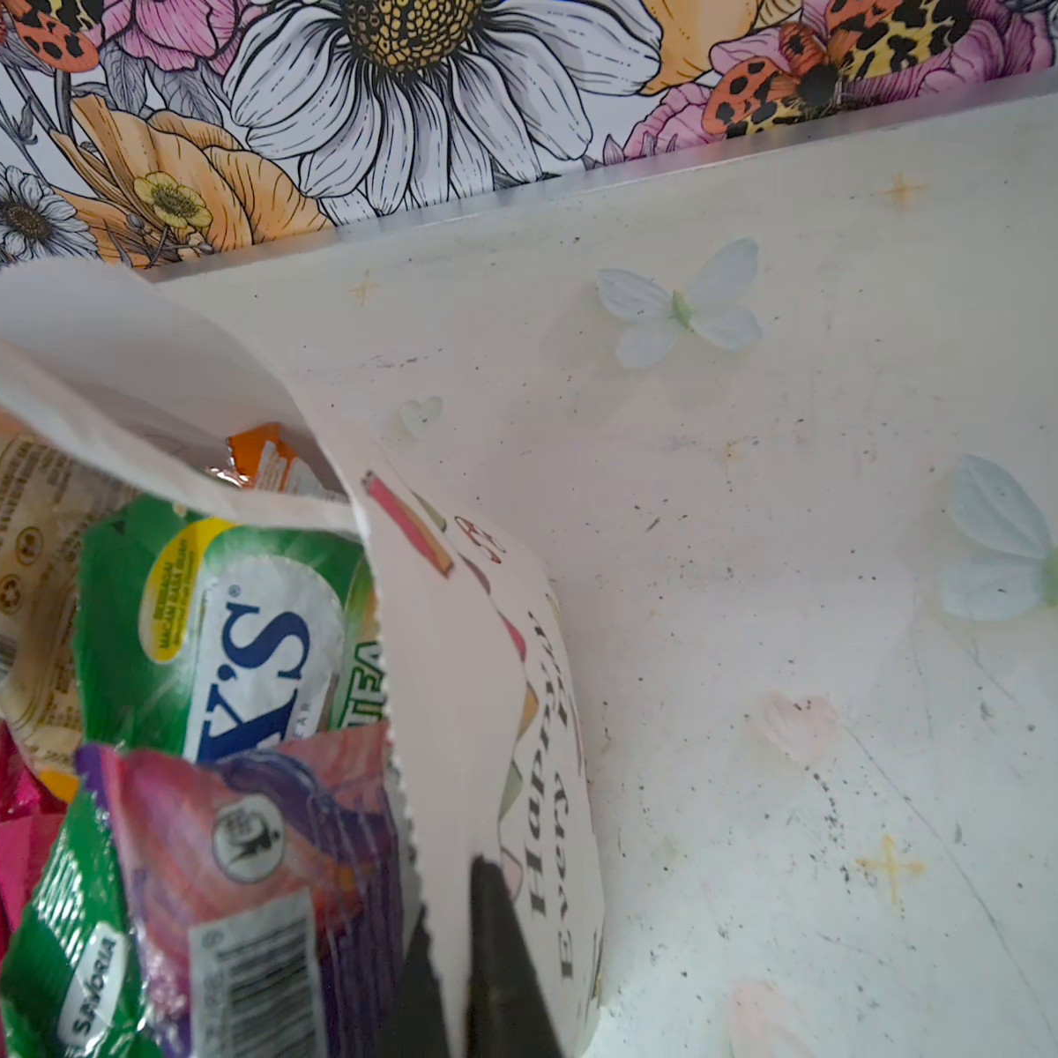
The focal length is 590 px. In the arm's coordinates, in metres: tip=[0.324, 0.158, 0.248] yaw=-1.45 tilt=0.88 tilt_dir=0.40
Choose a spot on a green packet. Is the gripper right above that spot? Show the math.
Green packet: at (227, 648)
Where the gripper would land: (606, 833)
Offset right in the image ≈ -0.057 m
Offset up in the image ≈ 0.044 m
Image right, in the arm's axes = (cos(yaw), sin(yaw)) = (cos(-1.45), sin(-1.45)) = (0.121, -0.993)
Image up, in the arm's axes = (-sin(yaw), cos(yaw)) = (0.993, 0.121)
Move = offset right * image right + offset up * image up = -0.057 * (0.121, -0.993) + 0.044 * (0.993, 0.121) = (0.037, 0.062) m
New position = tip + move = (0.324, 0.158) + (0.037, 0.062) = (0.361, 0.220) m
Length of the move = sqrt(0.037^2 + 0.062^2) = 0.072 m
Lined up (within 0.02 m)? 0.072 >= 0.02, so no
